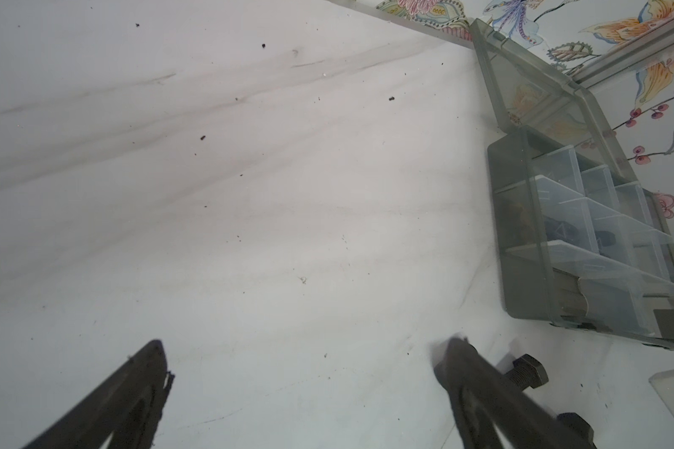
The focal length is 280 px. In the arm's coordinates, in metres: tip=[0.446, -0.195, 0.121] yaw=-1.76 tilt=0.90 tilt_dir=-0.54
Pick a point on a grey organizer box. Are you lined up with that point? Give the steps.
Grey organizer box: at (593, 273)
Spot straight below the gripper: (241, 333)
Offset right in the image ~ 0.392 m
Offset up in the image ~ 0.050 m
Image right, in the arm's axes = (cos(yaw), sin(yaw)) = (cos(-1.76), sin(-1.76)) = (-0.188, -0.982)
Image up, in the arm's axes = (-sin(yaw), cos(yaw)) = (0.982, -0.188)
Move = offset right * image right + offset up * image up = 0.392 * (-0.188, -0.982) + 0.050 * (0.982, -0.188) = (-0.025, -0.394) m
Goal = tip + move = (0.446, -0.195) + (-0.025, -0.394) = (0.421, -0.589) m
Distance to move = sqrt((-0.025)**2 + (-0.394)**2) = 0.395 m
Lined up (within 0.02 m)? 0.395 >= 0.02, so no
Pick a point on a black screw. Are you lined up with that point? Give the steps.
Black screw: at (528, 373)
Spot straight below the gripper: (241, 333)
Offset right in the image ~ 0.253 m
Offset up in the image ~ -0.037 m
Image right, in the arm's axes = (cos(yaw), sin(yaw)) = (cos(-1.76), sin(-1.76)) = (-0.188, -0.982)
Image up, in the arm's axes = (-sin(yaw), cos(yaw)) = (0.982, -0.188)
Move = offset right * image right + offset up * image up = 0.253 * (-0.188, -0.982) + (-0.037) * (0.982, -0.188) = (-0.084, -0.241) m
Goal = tip + move = (0.446, -0.195) + (-0.084, -0.241) = (0.362, -0.436) m
Distance to move = sqrt((-0.084)**2 + (-0.241)**2) = 0.255 m
Lined up (within 0.02 m)? 0.255 >= 0.02, so no
